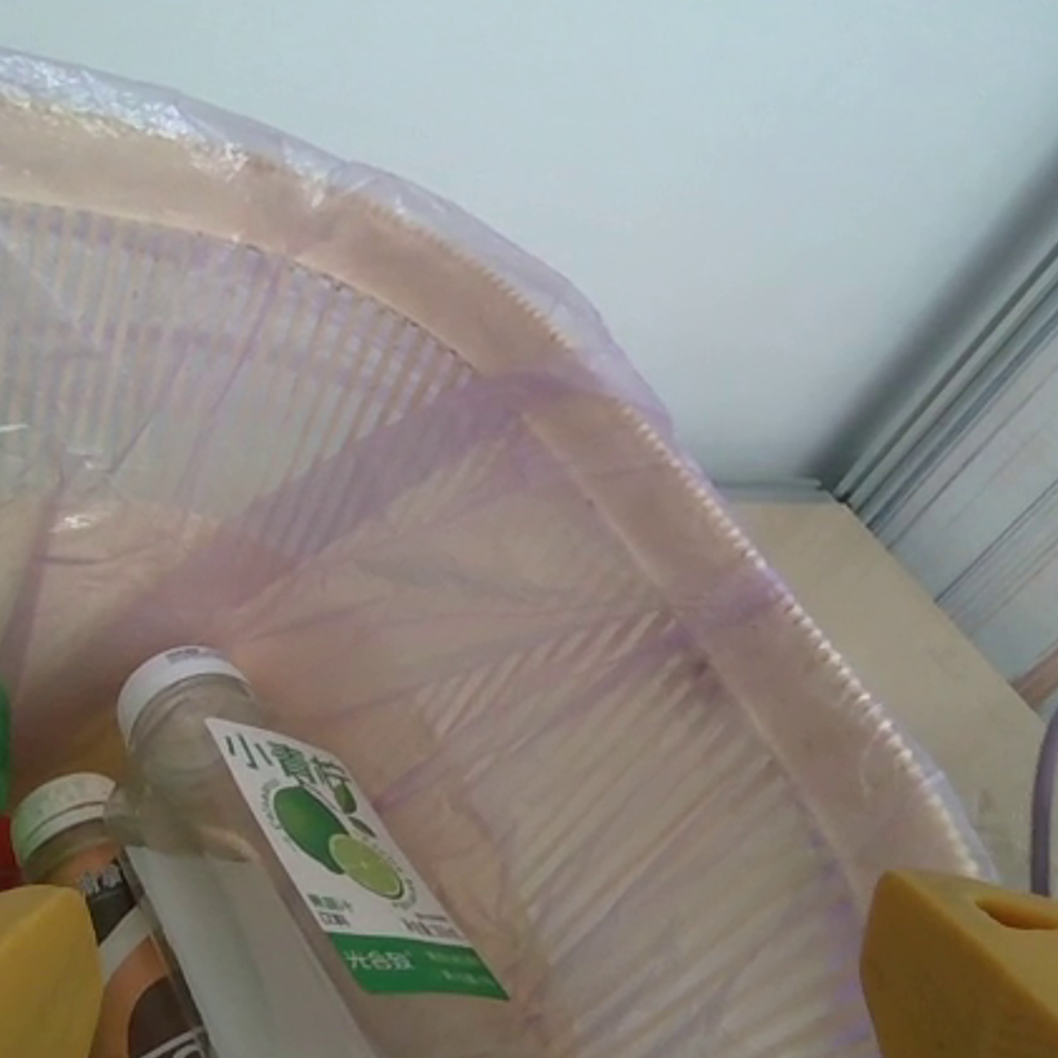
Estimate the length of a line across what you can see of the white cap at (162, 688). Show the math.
True size ~ 3.3 cm
Endpoints: (116, 713), (223, 657)
Apparent size = sqrt((223 - 116)**2 + (713 - 657)**2) = 121 px
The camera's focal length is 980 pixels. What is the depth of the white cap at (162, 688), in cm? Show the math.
Distance = focal length * true size / apparent size = 980 * 3.3 / 121 = 26.7 cm
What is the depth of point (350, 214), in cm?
22.6
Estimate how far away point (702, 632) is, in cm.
19.0
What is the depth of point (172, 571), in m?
0.279
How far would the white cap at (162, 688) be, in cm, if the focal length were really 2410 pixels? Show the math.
Distance = focal length * true size / apparent size = 2410 * 3.3 / 121 = 65.7 cm
